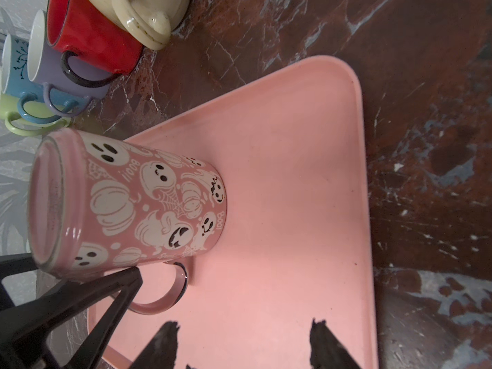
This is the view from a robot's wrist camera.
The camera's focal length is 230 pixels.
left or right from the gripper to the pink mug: left
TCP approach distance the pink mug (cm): 6.3
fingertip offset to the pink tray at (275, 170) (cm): right by 2.5, up by 2.7, forward by 10.7
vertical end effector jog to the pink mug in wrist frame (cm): up by 2.5
